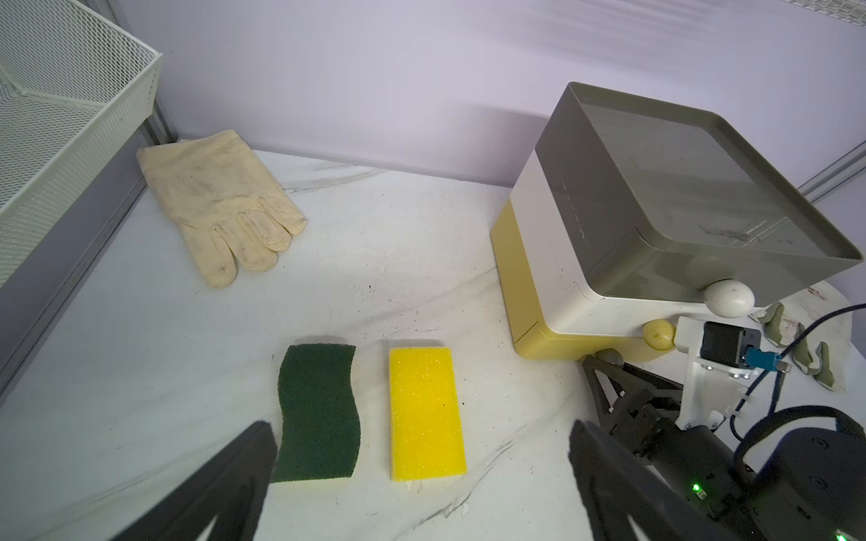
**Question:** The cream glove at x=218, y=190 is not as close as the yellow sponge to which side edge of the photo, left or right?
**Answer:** Right

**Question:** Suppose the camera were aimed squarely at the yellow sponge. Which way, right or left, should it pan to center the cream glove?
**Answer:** Left

